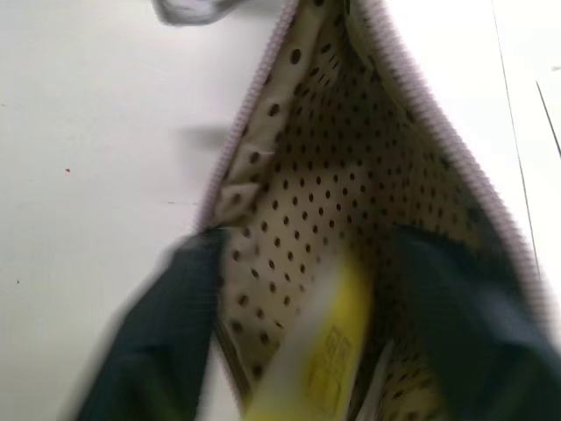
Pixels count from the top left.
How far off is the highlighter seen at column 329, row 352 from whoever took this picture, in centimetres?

About 11.7 cm.

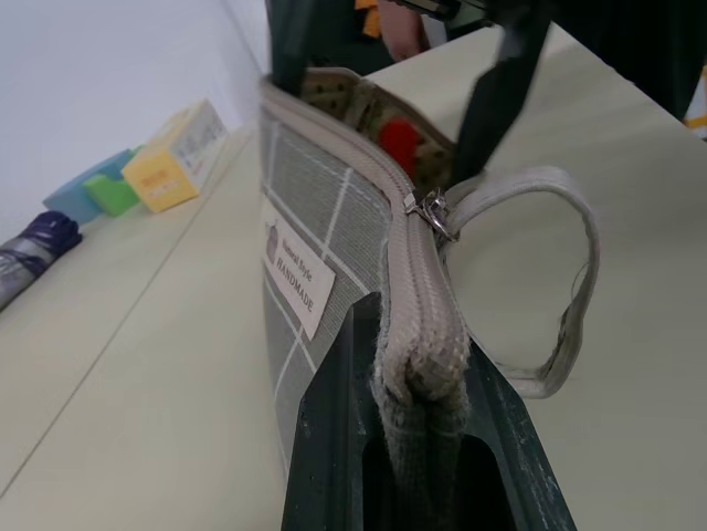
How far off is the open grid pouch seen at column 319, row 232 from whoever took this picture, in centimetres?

About 13.0 cm.

